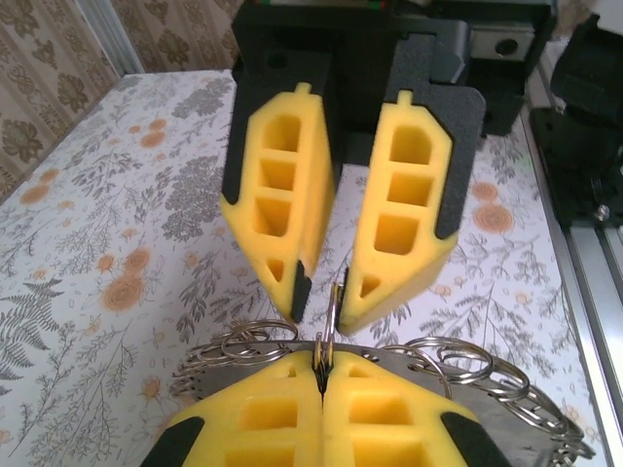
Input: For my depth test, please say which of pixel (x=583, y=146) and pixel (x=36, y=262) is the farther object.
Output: pixel (x=36, y=262)
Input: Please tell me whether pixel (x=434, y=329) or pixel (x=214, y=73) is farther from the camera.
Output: pixel (x=214, y=73)
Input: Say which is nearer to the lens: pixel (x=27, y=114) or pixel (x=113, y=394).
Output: pixel (x=113, y=394)
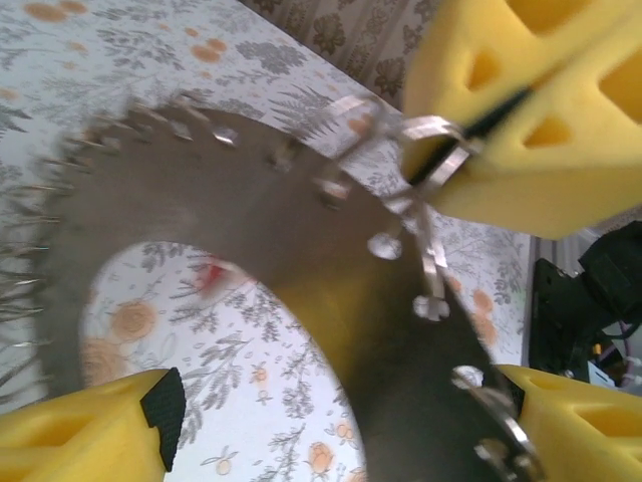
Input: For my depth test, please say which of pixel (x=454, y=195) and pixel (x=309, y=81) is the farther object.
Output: pixel (x=309, y=81)
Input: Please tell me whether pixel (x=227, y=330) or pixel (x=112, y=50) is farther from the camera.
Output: pixel (x=112, y=50)
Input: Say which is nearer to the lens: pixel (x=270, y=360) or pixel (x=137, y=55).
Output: pixel (x=270, y=360)
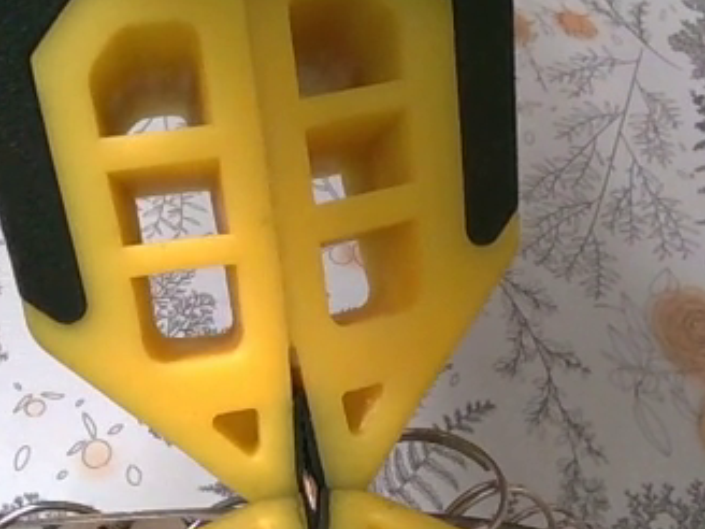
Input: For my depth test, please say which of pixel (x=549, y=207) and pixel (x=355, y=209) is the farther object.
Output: pixel (x=549, y=207)
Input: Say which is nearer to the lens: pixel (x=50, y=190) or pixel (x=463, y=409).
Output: pixel (x=50, y=190)
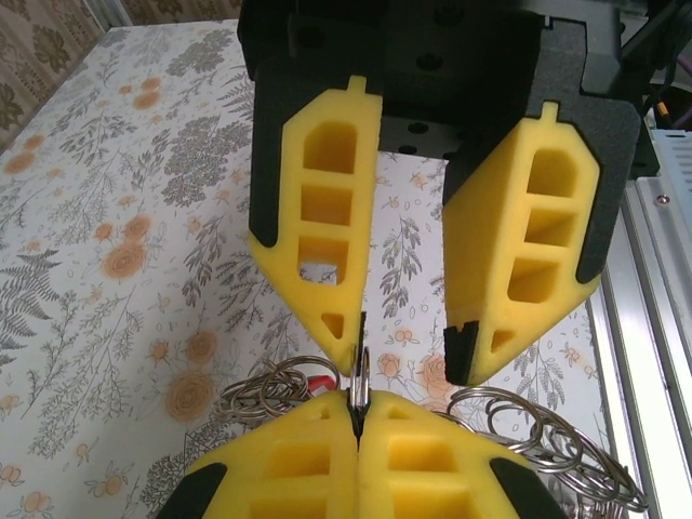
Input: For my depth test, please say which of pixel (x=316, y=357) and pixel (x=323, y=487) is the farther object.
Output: pixel (x=316, y=357)
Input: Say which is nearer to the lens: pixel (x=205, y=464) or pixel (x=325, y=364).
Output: pixel (x=205, y=464)
